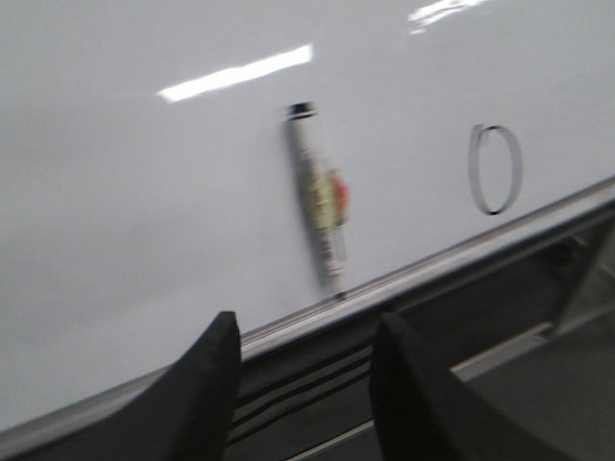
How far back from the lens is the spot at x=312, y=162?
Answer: 30.1cm, roughly.
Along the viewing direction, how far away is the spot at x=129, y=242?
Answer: I'd estimate 29.1cm.
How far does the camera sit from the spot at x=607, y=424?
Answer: Depth: 104.6cm.
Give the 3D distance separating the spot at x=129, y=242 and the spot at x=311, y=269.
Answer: roughly 12.2cm
